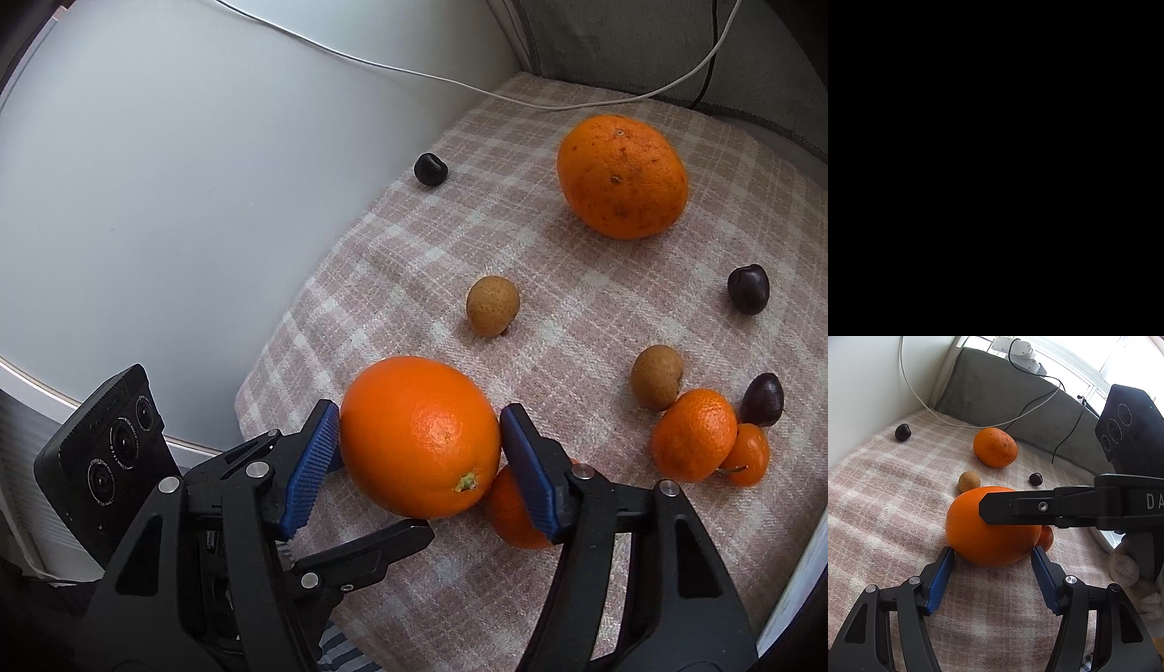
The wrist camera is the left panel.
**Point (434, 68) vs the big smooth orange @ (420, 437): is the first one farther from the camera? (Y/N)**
Y

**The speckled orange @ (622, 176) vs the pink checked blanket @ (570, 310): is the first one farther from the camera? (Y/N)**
N

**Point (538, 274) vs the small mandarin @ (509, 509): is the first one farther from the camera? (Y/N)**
Y

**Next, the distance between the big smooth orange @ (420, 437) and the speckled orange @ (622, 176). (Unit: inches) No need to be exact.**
5in

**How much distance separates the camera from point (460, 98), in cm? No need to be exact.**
27cm

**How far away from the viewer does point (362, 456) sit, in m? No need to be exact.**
0.10m

